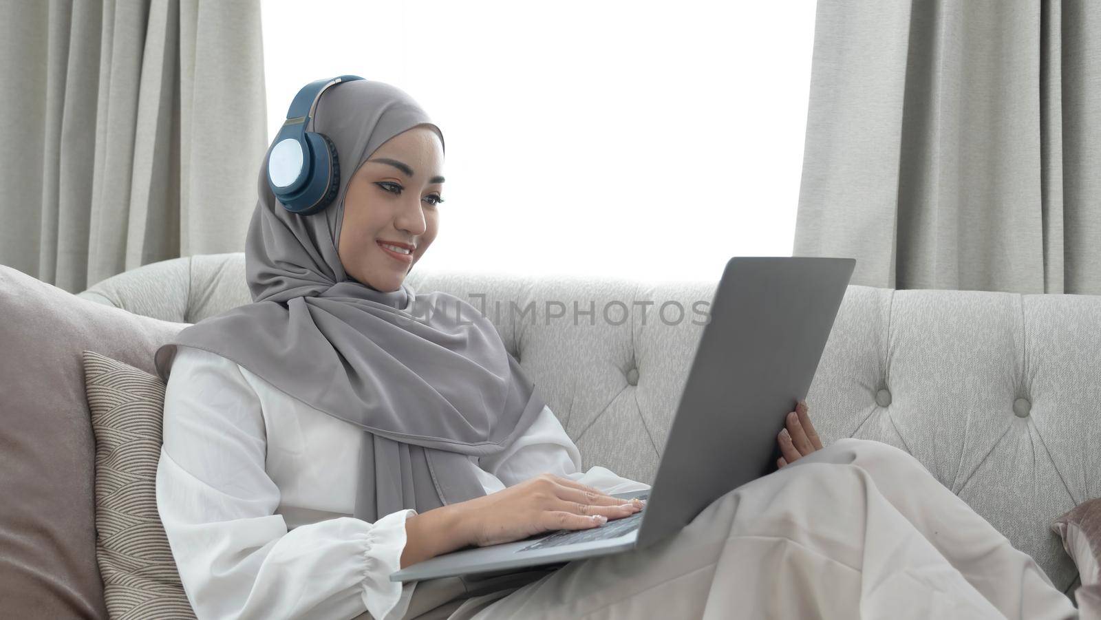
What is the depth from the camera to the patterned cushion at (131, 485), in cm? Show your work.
Edge pixels: (111, 357), (149, 619)
Real span parallel to the image plane ≈ 34.1 cm
Span in the image = √((149 - 111)² + (619 - 357)²) = 265 px
Focal length ≈ 780 px
Distance = focal length × real span / span in the image = 780 × 34.1 / 265 = 100.4 cm
